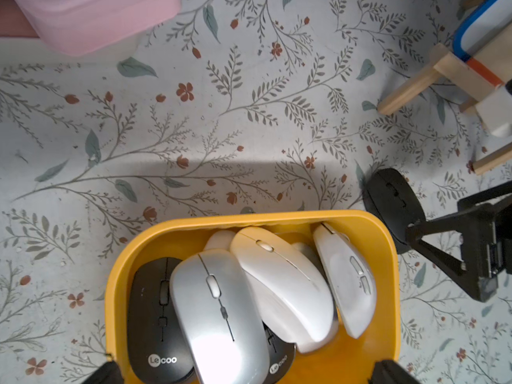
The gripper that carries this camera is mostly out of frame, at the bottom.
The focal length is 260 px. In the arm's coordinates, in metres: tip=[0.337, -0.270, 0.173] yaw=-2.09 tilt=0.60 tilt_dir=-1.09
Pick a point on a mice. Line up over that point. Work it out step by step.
Mice: pixel (220, 328)
Spot straight below the gripper: (201, 309)
Error right in the picture: about 0.013 m
Error up in the picture: about -0.012 m
Picture right, in the arm's axes = (cos(yaw), sin(yaw)) = (cos(-2.09), sin(-2.09)) = (-0.496, -0.868)
Picture up, in the arm's axes = (-sin(yaw), cos(yaw)) = (0.868, -0.496)
Move = error right * picture right + error up * picture up = 0.013 * (-0.496, -0.868) + (-0.012) * (0.868, -0.496) = (-0.017, -0.005) m
New position = tip + move = (0.337, -0.270) + (-0.017, -0.005) = (0.320, -0.275) m
Distance to move = sqrt((-0.017)^2 + (-0.005)^2) = 0.018 m
Lined up before the move (within 0.02 m)? 0.018 < 0.02, so yes
